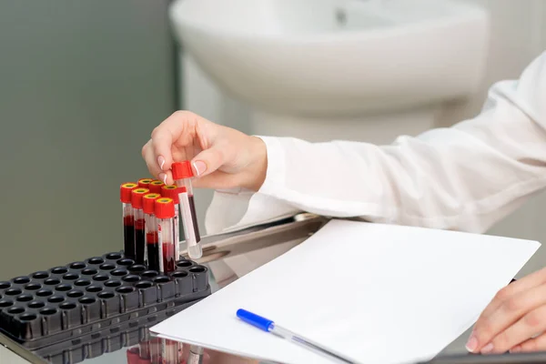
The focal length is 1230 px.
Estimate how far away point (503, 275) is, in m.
1.02
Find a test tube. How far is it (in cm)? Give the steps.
Position in the image: (187, 207)
Edge pixels: (180, 162), (196, 258)
Span in the image = √((196 − 180)² + (258 − 162)²) = 97 px
Real span ≈ 8.2 cm
Distance = focal length × real span / span in the image = 1230 × 8.2 / 97 = 104.0 cm
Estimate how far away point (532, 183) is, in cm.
128.6
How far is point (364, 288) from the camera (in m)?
1.01
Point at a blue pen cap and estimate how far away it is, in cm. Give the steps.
Position in the image: (254, 319)
Edge pixels: (237, 311), (270, 326)
Span in the image = √((270 − 237)² + (326 − 311)²) = 36 px
Real span ≈ 2.8 cm
Distance = focal length × real span / span in the image = 1230 × 2.8 / 36 = 95.7 cm
